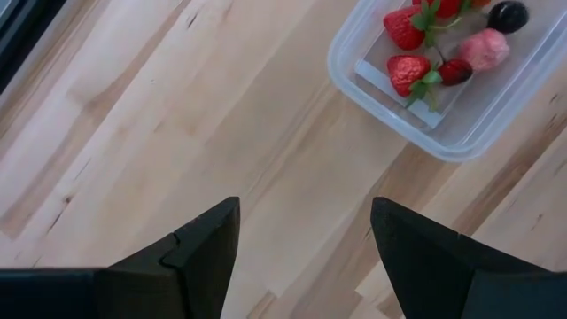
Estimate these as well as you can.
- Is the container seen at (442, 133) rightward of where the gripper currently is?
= Yes
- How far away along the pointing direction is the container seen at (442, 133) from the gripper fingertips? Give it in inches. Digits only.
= 5.2
